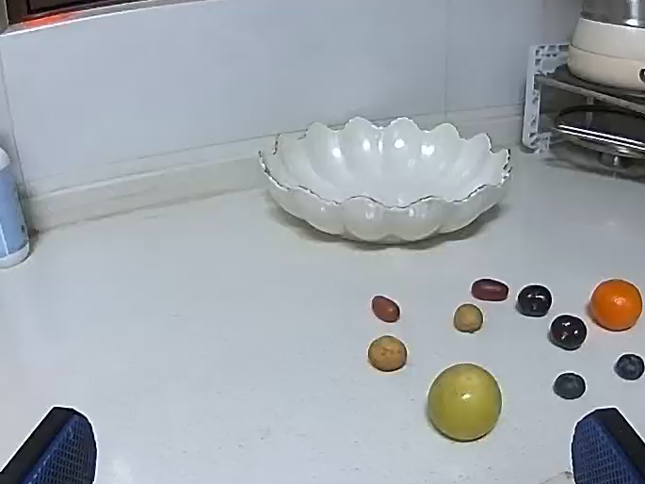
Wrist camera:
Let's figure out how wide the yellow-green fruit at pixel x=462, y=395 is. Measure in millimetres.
46 mm.
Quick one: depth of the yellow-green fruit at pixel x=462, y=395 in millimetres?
337 mm.
